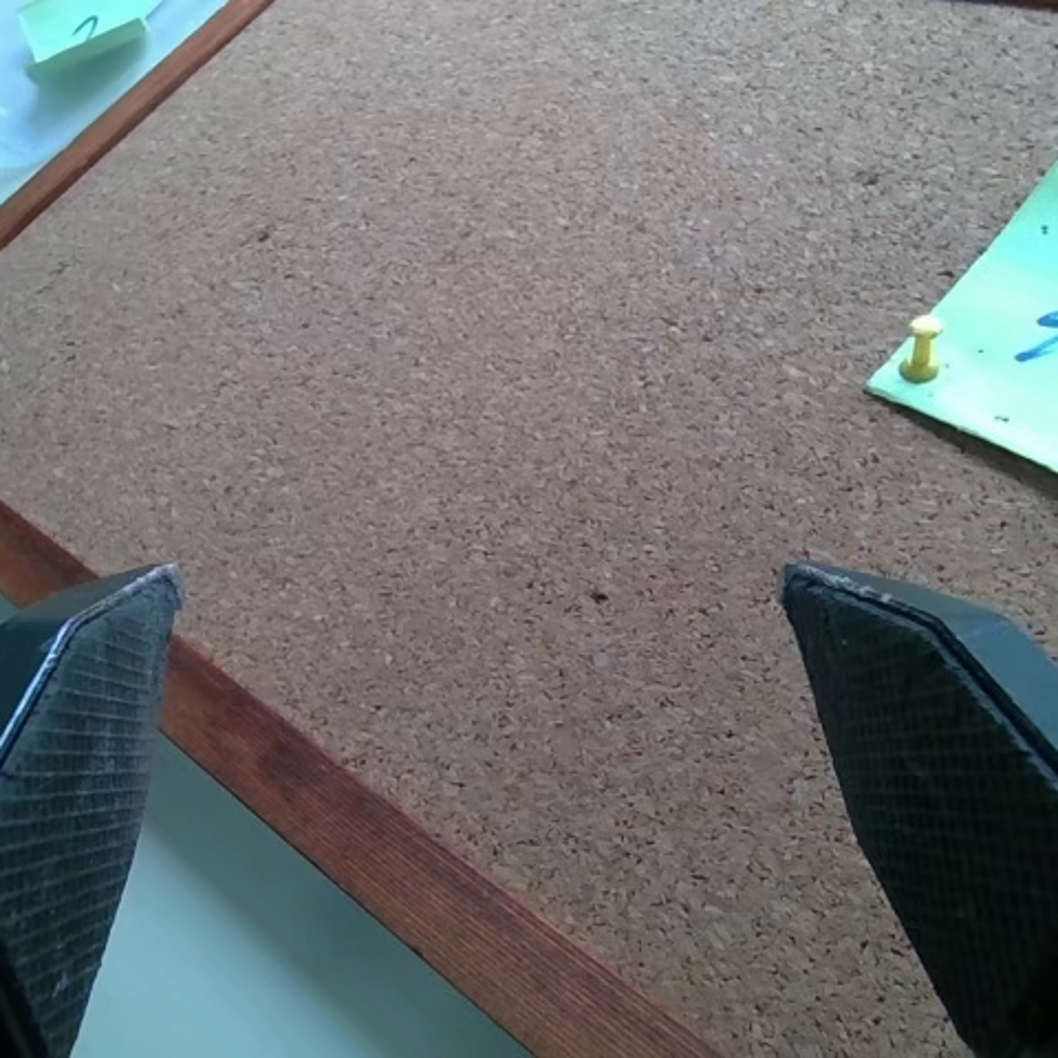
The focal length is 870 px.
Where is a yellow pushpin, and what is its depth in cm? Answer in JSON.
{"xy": [920, 369], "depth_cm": 17.6}
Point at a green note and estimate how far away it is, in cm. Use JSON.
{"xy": [1032, 347], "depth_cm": 17.5}
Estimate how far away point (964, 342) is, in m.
0.179
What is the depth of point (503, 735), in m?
0.164
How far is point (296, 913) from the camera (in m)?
0.152
